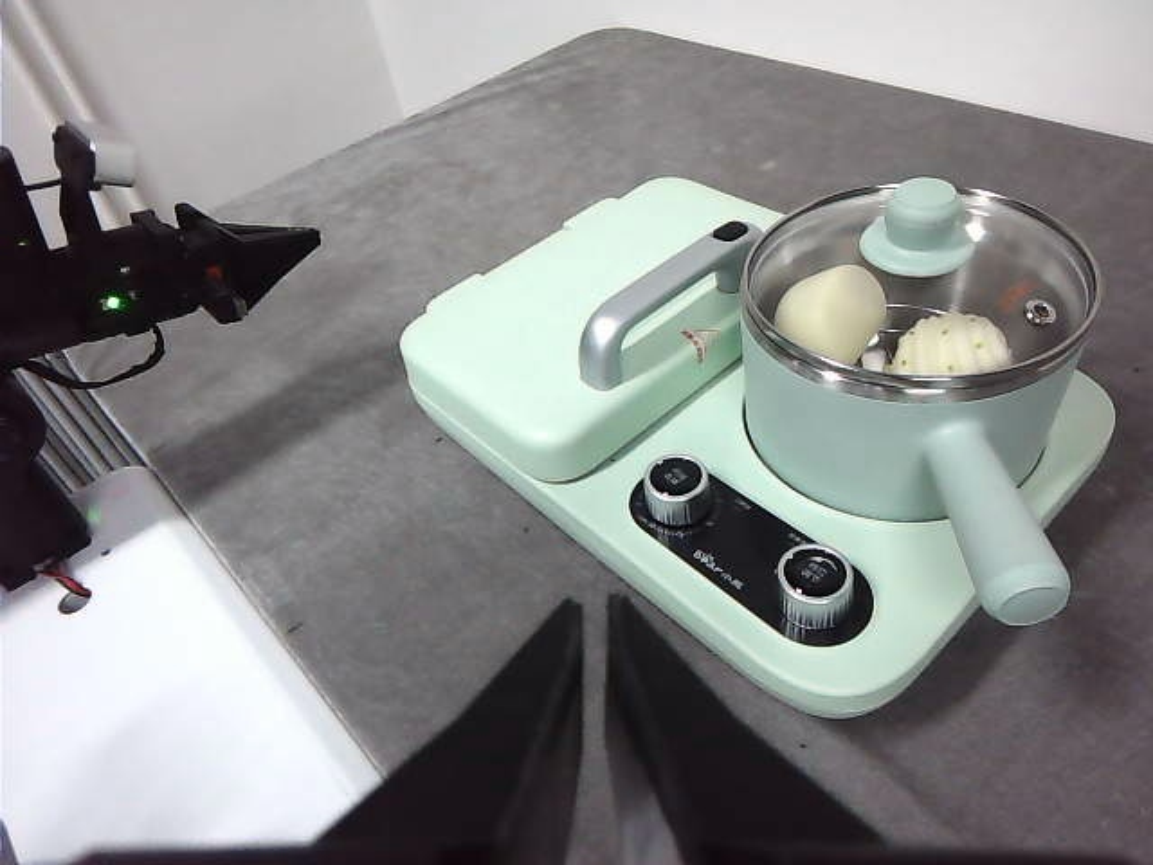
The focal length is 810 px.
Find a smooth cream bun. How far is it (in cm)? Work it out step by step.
Location: (829, 312)
Opposite edges: (792, 287), (877, 330)
Apparent size = sqrt((877 - 792)^2 + (330 - 287)^2) = 95 px
Actual size: about 4.9 cm
Depth = focal length * actual size / apparent size = 810 * 4.9 / 95 = 41.8 cm
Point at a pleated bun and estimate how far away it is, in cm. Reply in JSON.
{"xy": [948, 343], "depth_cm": 38.1}
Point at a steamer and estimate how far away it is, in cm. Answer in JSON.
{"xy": [885, 424], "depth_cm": 35.3}
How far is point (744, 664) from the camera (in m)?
0.366
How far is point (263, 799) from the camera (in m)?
0.399
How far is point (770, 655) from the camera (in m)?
0.357
